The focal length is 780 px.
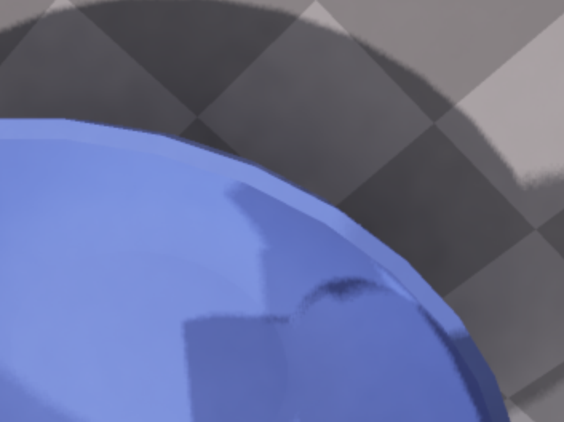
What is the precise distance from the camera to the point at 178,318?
0.575ft

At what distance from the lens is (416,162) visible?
15.7 centimetres

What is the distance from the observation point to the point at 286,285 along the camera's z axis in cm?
16.8

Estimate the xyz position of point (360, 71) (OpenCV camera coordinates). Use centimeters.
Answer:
(1.5, -2.7, 14.9)

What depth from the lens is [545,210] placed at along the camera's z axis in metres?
0.159

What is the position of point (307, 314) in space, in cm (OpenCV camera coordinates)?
(0.6, 2.3, 17.1)

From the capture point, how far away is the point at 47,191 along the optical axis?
154 millimetres

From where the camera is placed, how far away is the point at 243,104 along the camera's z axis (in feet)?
0.506

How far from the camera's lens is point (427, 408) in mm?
158

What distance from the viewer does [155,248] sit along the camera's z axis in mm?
167

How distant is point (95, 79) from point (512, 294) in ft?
0.325
